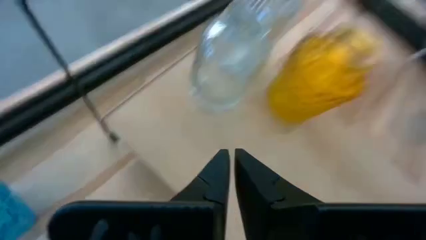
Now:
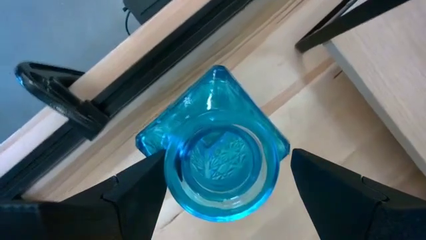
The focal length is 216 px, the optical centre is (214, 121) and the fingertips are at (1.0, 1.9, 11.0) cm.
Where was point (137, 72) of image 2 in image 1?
out of view
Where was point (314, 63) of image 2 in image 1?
[125, 151]
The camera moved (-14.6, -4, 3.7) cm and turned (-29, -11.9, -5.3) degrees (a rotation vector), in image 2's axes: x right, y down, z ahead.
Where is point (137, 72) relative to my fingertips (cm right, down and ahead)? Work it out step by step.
Match in image 1: out of view, so can't triangulate
Depth by eye ~ 18.4 cm
Right of the camera = (x - centre x) * depth / focal length = (137 - 214) * 18.4 / 216 = -6.6 cm
Down from the camera = (y - centre y) * depth / focal length = (72 - 121) * 18.4 / 216 = -4.2 cm
From the fingertips = (right, down, depth) - fingertips = (-6.6, -4.2, 18.4) - (1.0, 1.9, 11.0) = (-7.6, -6.1, 7.4) cm
Between the fingers? no
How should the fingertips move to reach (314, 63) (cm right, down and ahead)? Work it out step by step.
Match in image 1: (125, 151)
Lens distortion: small
Corrected for the turn = (125, 151) rotated by (29, 11.9, 5.3) degrees = (173, 32)
Shift in x = 173 - 314 = -141 px
Pixels from centre = 173 - 214 = -41 px
Depth = (focal length * move right - pixels from centre * move ahead) / shift = (216 * (-14.6) - (-41) * 3.7) / (-141) = (-3153.6 - (-151.7)) / (-141) = -3001.9 / (-141) = 21.3 cm
Right of the camera ~ 10.0 cm
Down from the camera ~ -5.8 cm
From the fingertips = (right, down, depth) - fingertips = (10.0, -5.8, 21.3) - (1.0, 1.9, 11.0) = (9.0, -7.7, 10.3) cm
Between the fingers? no
